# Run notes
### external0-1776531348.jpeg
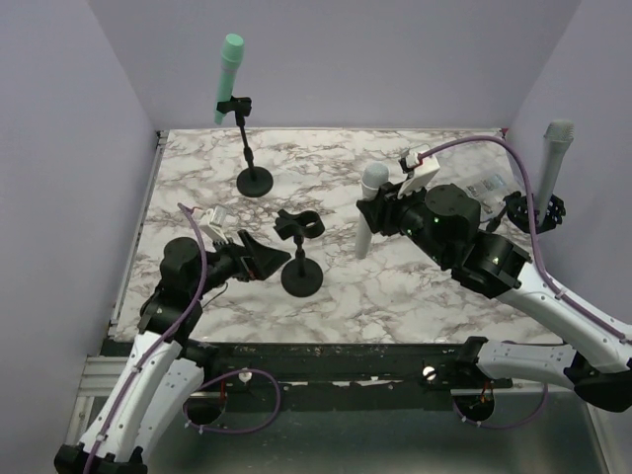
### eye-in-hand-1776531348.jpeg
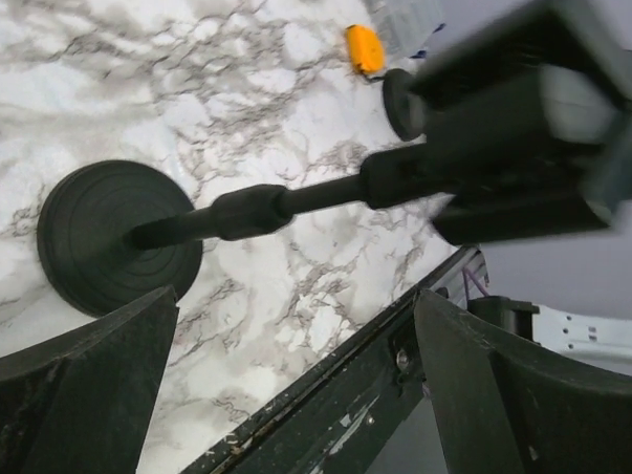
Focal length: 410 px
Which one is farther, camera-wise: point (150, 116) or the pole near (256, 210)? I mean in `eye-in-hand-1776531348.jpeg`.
The more distant is point (150, 116).
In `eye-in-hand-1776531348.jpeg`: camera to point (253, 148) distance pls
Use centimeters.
Roughly 38.5 centimetres from the viewpoint.
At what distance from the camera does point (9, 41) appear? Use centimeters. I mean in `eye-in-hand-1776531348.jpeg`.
Around 24.1 centimetres.
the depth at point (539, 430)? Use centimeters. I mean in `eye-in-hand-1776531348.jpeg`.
The camera is 6.7 centimetres from point (539, 430).
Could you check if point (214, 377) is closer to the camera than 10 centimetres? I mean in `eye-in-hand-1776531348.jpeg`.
no
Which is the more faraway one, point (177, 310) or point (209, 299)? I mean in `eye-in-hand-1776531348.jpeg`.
I think point (209, 299).
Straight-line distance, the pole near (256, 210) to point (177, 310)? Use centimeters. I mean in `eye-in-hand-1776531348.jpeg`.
Just about 5.6 centimetres.
